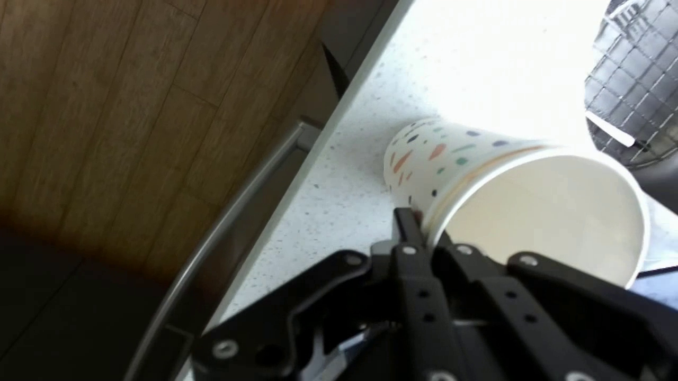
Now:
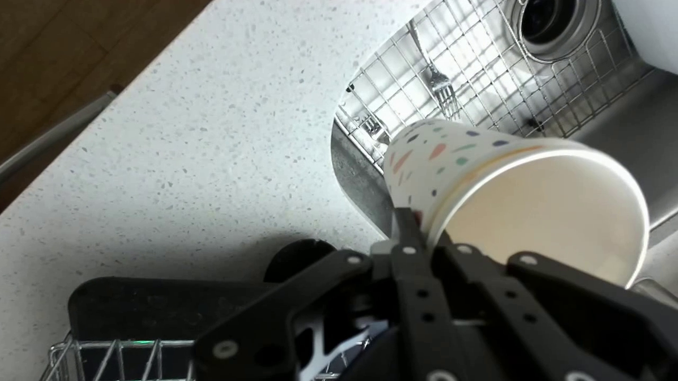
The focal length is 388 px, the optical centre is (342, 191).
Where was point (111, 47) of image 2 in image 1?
[219, 102]
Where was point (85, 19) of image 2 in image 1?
[193, 84]
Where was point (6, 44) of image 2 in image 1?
[138, 128]
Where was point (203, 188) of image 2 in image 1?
hidden
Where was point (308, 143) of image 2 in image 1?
[557, 108]
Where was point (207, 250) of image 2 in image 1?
hidden
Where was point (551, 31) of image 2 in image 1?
out of view
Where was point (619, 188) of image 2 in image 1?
moved
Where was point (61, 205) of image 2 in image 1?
[301, 253]
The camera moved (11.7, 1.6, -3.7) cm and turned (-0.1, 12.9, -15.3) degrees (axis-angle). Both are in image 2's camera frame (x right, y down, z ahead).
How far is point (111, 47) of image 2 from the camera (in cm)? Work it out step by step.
Same point in image 1: (219, 102)
Lens distortion: small
Without the rotation = (219, 102) rotated by (0.1, -12.9, 15.3) degrees = (147, 48)
Disparity in x = 147 - 111 = 36 px
Pixels from centre = 147 - 342 = -195 px
Depth = (focal length × move right - pixels from centre × move ahead) / disparity = (388 × 11.7 - (-195) × (-3.7)) / 36 = (4539.6 - 721.5) / 36 = 3818.1 / 36 = 106.1 cm
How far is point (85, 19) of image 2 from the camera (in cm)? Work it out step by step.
Same point in image 1: (193, 84)
Lens distortion: small
Without the rotation = (193, 84) rotated by (0.1, -12.9, 15.3) degrees = (122, 19)
Disparity in x = 122 - 85 = 37 px
Pixels from centre = 122 - 342 = -220 px
Depth = (focal length × move right - pixels from centre × move ahead) / disparity = (388 × 11.7 - (-220) × (-3.7)) / 37 = (4539.6 - 814) / 37 = 3725.6 / 37 = 100.7 cm
